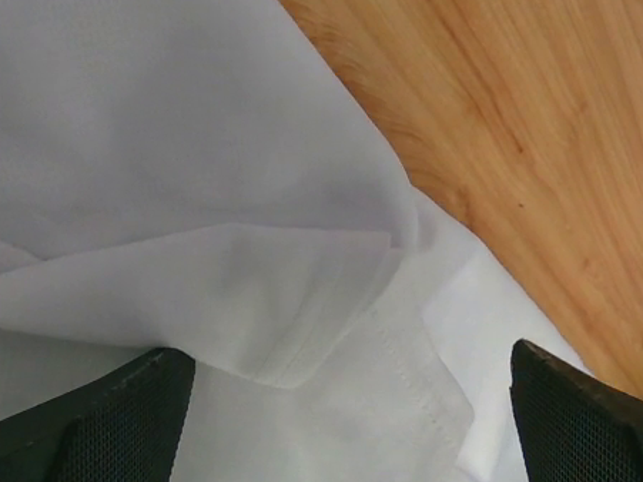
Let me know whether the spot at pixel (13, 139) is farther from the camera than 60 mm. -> Yep.
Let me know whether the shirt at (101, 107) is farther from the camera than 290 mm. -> Nope.
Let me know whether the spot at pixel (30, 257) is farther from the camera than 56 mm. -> Yep.
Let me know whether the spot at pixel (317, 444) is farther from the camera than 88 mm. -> Yep.
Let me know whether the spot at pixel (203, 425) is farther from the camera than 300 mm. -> Nope.
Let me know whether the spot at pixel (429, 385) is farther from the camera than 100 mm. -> Yep.
